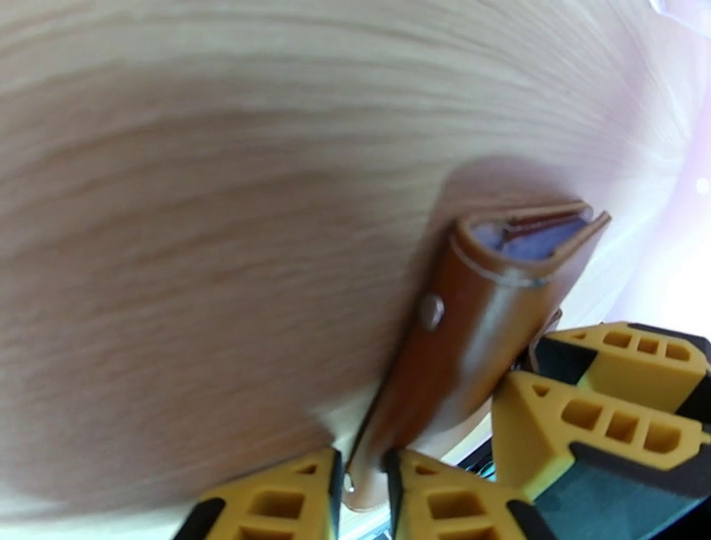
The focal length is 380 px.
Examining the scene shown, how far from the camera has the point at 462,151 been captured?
0.166ft

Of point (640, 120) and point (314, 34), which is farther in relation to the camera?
point (640, 120)

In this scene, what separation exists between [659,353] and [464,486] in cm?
7.4

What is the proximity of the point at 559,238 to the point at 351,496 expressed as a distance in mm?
100

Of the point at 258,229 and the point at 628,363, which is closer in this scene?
the point at 258,229

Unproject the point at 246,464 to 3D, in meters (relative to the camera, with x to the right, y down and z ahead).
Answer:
(-0.024, 0.039, 0.069)

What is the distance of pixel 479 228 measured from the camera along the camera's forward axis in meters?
0.062

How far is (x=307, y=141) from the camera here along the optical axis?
3.6 centimetres

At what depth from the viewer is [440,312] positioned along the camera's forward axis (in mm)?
61

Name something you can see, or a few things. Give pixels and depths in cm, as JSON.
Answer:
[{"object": "pale blue credit card", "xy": [533, 244], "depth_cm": 7.0}]

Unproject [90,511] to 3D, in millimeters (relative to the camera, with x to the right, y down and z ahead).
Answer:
(-55, 48, 47)

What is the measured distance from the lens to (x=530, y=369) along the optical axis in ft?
0.327

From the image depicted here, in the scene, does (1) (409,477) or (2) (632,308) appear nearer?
(1) (409,477)

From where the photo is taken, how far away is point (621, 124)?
0.284ft

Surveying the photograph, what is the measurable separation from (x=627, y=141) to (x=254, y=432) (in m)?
0.144

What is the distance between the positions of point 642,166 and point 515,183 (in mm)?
132

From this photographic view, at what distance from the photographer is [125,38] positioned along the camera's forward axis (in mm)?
19

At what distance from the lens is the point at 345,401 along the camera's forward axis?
2.99 inches
